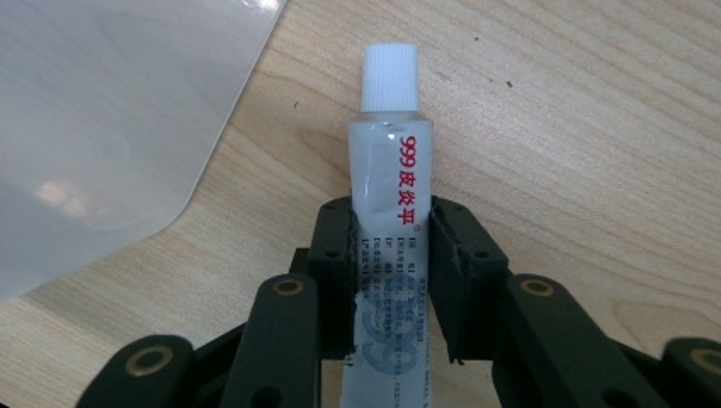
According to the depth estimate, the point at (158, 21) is ten centimetres from the camera.
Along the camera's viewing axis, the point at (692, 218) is eleven centimetres out.
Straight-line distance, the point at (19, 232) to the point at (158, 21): eight centimetres.
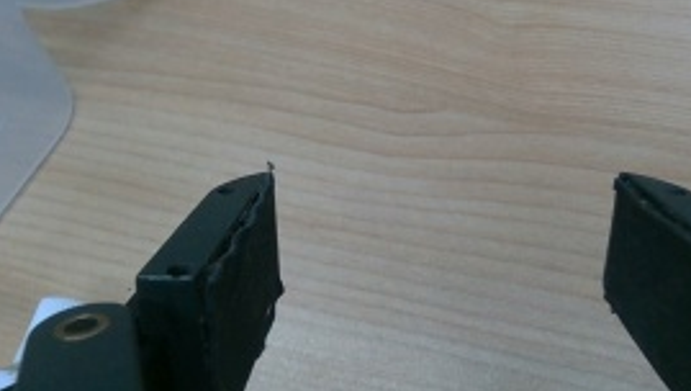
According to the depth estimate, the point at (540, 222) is sixteen centimetres from the camera.
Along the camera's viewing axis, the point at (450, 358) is fourteen centimetres out.
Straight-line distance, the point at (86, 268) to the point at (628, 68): nineteen centimetres.
